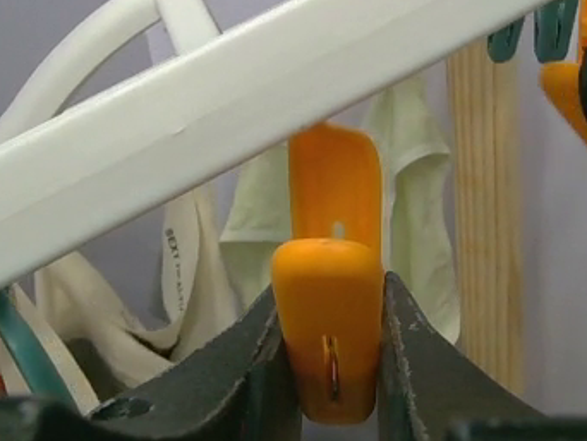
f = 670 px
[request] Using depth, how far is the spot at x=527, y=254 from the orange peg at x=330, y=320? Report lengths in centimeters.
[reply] 52.3 centimeters
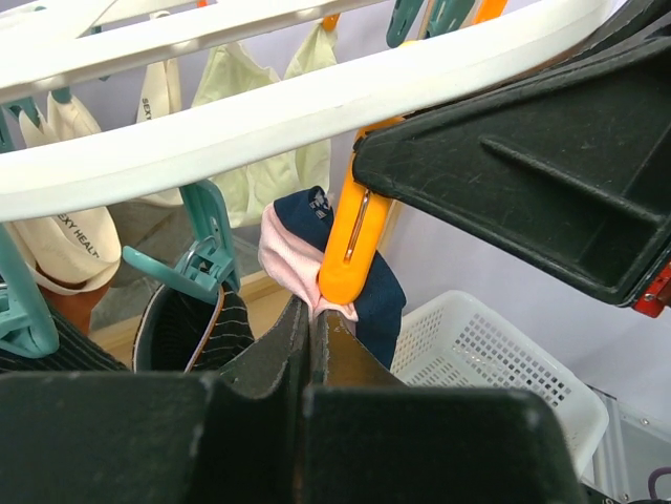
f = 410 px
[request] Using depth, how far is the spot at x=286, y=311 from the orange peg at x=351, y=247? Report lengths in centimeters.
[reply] 2.8 centimeters
